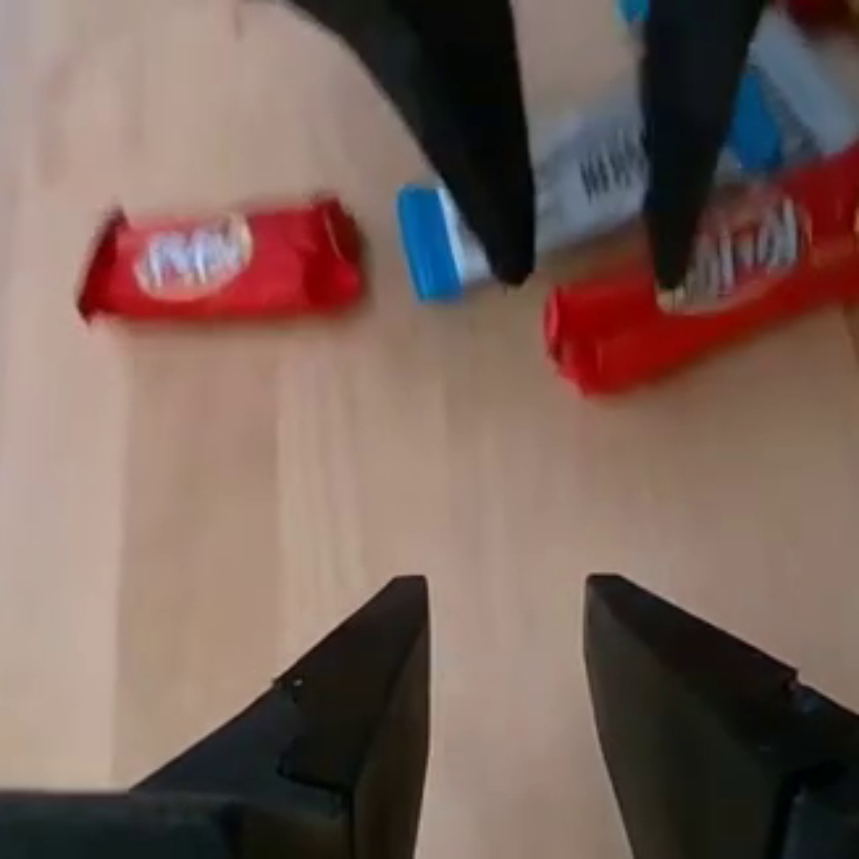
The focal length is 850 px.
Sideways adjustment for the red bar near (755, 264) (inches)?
right: 2
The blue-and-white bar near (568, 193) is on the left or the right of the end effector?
right
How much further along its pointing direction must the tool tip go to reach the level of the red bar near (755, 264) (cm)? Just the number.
9
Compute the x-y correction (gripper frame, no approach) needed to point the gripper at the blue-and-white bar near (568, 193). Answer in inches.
right: 1, then up: 2
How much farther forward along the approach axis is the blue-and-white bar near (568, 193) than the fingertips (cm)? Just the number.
12
